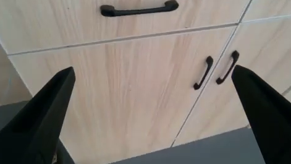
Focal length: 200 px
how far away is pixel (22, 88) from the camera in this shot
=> 114.6cm.
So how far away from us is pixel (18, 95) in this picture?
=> 118.1cm.
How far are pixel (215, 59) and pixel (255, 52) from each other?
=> 12.9cm.
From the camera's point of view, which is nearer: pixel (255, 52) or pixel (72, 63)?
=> Pixel (72, 63).
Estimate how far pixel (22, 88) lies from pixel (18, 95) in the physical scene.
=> 7.2cm.
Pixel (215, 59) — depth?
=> 49.2cm.
